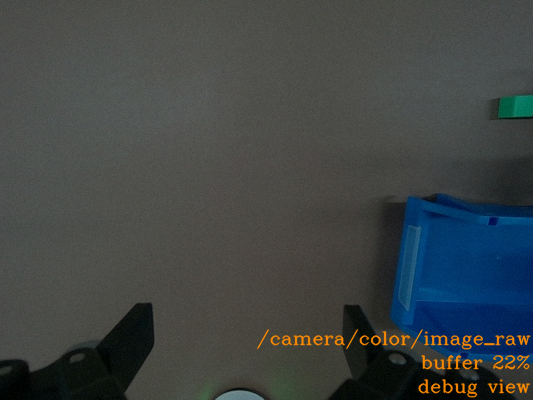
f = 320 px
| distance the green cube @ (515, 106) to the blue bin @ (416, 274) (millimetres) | 318 |
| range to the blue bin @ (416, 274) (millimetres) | 550 |
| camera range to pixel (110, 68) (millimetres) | 557 |
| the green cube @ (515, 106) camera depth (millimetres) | 521 |
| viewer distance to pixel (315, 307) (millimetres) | 647 |
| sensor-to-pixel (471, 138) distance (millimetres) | 566 |
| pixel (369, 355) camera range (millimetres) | 114 |
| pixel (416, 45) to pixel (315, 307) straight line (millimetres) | 508 |
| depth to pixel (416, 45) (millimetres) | 535 |
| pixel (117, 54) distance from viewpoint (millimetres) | 551 |
